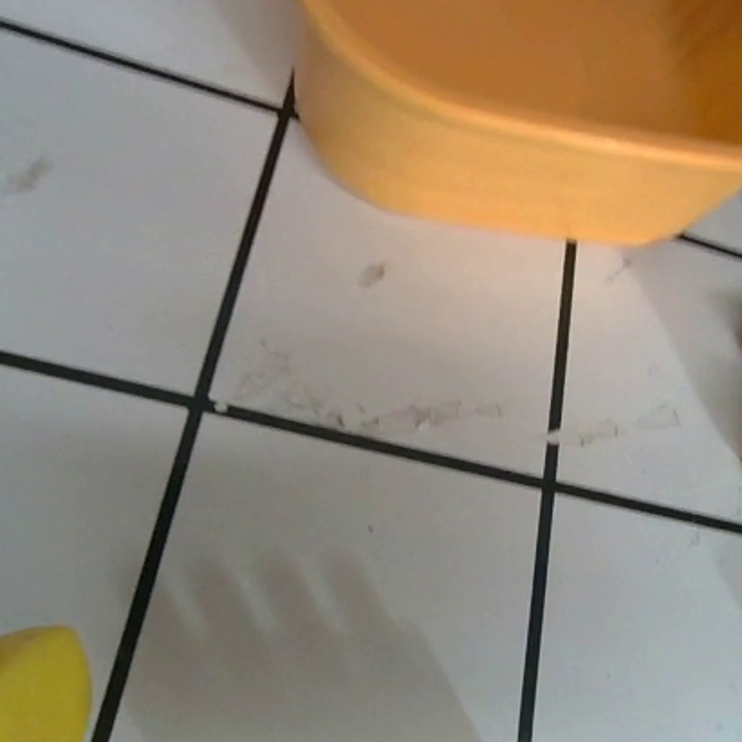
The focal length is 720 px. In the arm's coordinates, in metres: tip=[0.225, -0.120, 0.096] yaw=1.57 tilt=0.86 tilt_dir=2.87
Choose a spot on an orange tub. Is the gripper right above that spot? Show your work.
Orange tub: pixel (585, 105)
Spot straight below the gripper: (328, 665)
Error right in the picture ≈ 0.082 m
Error up in the picture ≈ 0.187 m
Picture right, in the arm's axes = (cos(yaw), sin(yaw)) = (cos(1.57), sin(1.57)) = (0.001, 1.000)
Picture up, in the arm's axes = (-sin(yaw), cos(yaw)) = (-1.000, 0.001)
Move = error right · picture right + error up · picture up = 0.082 · (0.001, 1.000) + 0.187 · (-1.000, 0.001) = (-0.187, 0.082) m
Goal = tip + move = (0.225, -0.120) + (-0.187, 0.082) = (0.038, -0.038) m
Length of the move = √((-0.187)² + 0.082²) = 0.204 m
Lined up (within 0.02 m)? 0.204 ≥ 0.02, so no
